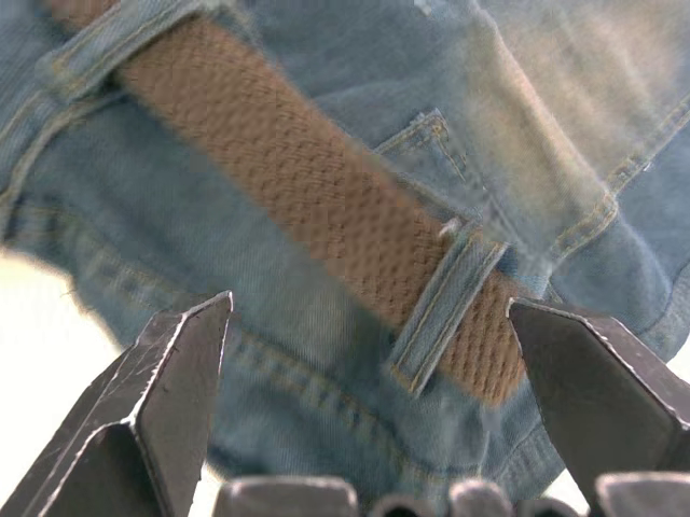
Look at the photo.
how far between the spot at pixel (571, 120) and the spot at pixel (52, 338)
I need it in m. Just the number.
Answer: 0.237
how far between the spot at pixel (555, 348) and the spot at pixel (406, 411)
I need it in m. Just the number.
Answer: 0.078
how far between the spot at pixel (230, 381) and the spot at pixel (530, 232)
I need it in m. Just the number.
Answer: 0.142
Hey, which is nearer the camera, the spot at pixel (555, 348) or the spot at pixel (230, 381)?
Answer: spot at pixel (555, 348)
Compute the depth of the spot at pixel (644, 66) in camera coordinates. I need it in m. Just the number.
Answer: 0.218
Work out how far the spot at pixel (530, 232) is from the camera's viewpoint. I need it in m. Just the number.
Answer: 0.191
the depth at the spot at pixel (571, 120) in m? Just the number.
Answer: 0.203
